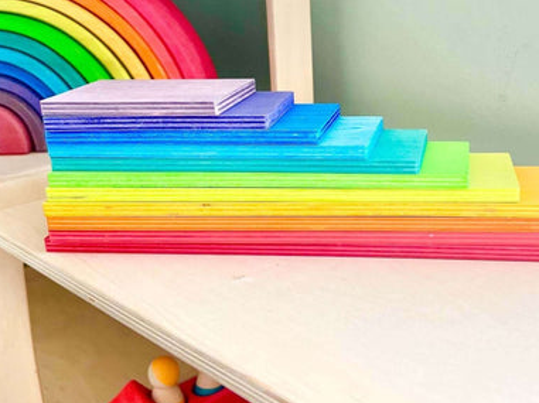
- Compute the depth of the turquoise wooden board at pixel x=231, y=160 in camera coordinates. In centimeters, please. Leave out the unit.
= 66.0
- Which one's nearer, the wooden peg figure at pixel x=166, y=383 or the purple wooden board at pixel x=227, y=120?
= purple wooden board
- Distance of the pink wooden board at pixel x=419, y=249 from the lens in centimeters? Leave out the unit.
= 64.8
- Can you tell if the stacked rainbow boards at pixel x=320, y=187 is closer to the camera than the point at x=244, y=358? Yes or no?
= no
- How far does the camera sit from the yellow wooden board at pixel x=347, y=201 in centimeters? Leave out the unit.
= 65.1
- I want to know how far the point at x=511, y=299 is from the camera. In centimeters, please. Leave out the unit.
= 59.5
